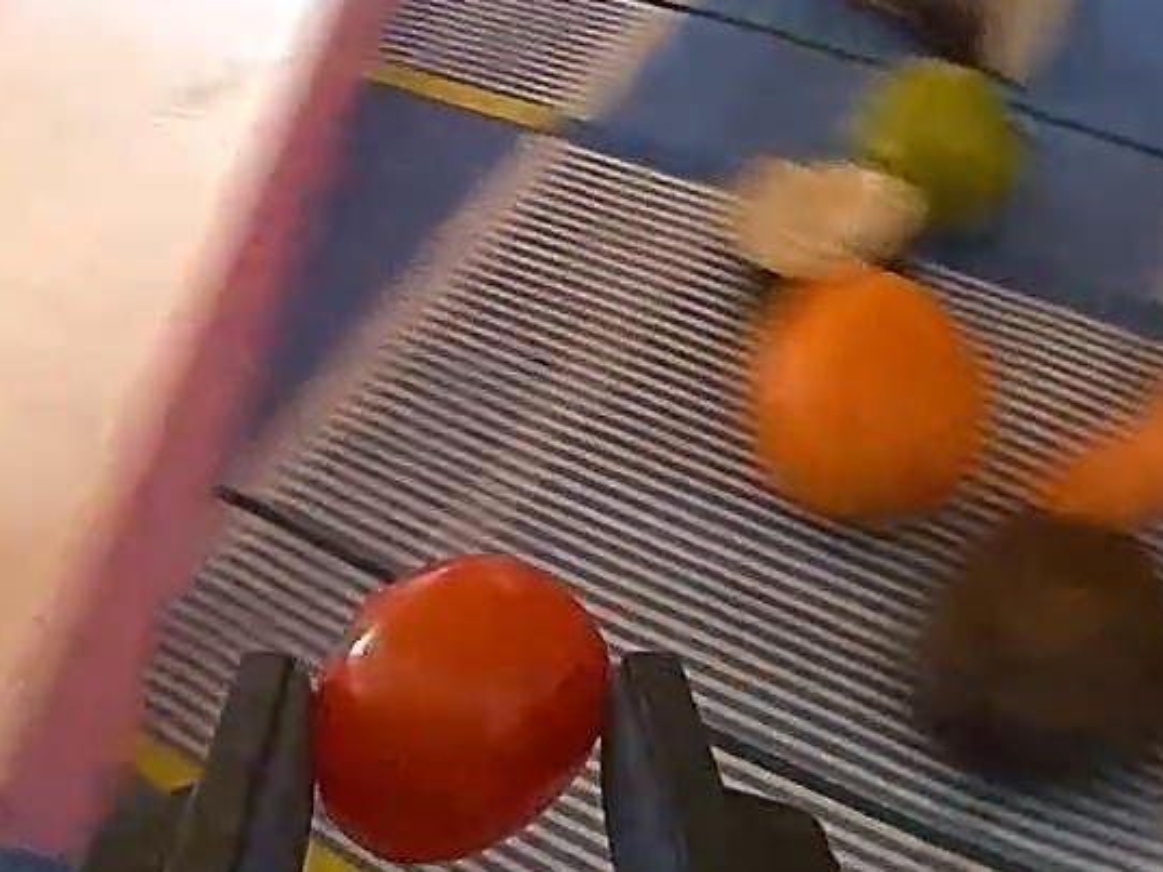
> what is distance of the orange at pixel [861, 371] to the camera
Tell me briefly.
Maybe 7.5 in.
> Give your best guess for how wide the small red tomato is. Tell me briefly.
Probably around 0.9 in.
